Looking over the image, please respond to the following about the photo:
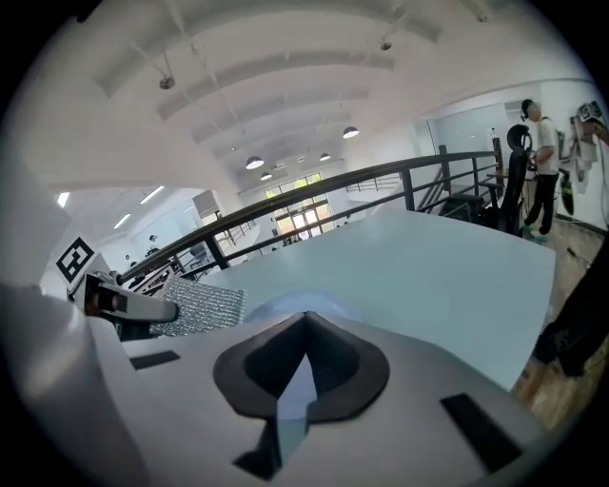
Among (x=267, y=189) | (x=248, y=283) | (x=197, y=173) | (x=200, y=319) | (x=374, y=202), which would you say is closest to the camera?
(x=200, y=319)

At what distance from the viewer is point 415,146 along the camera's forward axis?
3.044 m

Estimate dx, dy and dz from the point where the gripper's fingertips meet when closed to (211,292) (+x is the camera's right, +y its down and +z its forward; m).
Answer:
(-0.129, 0.018, 0.071)

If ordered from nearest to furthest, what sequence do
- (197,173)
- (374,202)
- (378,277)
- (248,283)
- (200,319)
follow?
(200,319) < (378,277) < (248,283) < (374,202) < (197,173)

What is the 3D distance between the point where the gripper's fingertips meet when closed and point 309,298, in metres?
0.221

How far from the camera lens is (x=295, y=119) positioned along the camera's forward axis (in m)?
3.689

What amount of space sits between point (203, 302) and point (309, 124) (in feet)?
18.798

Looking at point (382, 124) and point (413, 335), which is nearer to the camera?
point (413, 335)

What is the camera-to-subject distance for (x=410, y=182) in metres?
0.883

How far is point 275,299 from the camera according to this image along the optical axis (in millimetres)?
330

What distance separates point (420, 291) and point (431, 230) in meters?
0.325

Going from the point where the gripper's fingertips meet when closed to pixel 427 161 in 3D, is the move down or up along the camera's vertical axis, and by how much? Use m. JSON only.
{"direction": "up", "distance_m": 0.706}

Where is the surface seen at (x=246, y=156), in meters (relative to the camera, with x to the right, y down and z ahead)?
(-2.291, -3.281, 4.765)

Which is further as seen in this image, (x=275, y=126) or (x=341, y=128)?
(x=341, y=128)

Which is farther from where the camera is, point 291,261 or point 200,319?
point 291,261

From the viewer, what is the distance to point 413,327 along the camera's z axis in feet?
0.643

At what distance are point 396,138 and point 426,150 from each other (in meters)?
0.988

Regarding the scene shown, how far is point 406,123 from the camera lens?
9.145 feet

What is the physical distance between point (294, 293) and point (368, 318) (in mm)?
172

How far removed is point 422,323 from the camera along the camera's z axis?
0.636 ft

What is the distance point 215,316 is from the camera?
0.533 ft

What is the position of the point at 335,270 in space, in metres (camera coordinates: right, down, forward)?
(0.088, 0.088, 0.440)

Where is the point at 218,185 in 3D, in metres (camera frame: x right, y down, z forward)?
(-3.160, -2.054, 4.452)

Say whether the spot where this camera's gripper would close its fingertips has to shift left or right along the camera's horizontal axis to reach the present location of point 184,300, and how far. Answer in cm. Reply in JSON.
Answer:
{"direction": "left", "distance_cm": 16.5}

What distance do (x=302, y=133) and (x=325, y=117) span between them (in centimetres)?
103.7

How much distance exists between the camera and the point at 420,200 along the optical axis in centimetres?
264.6

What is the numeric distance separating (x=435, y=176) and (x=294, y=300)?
13.044 feet
